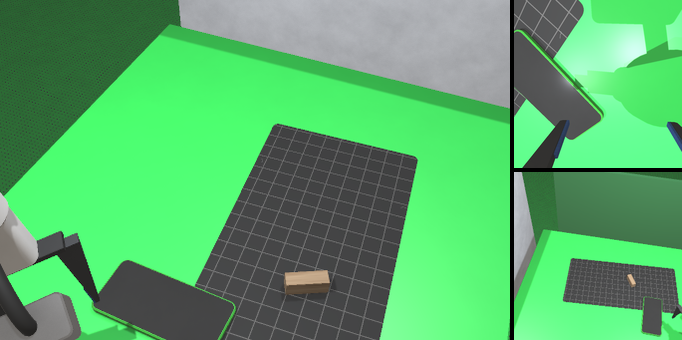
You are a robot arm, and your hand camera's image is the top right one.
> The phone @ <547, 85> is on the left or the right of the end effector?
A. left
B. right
A
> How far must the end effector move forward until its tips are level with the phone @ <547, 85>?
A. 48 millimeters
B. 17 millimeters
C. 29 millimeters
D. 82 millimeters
D
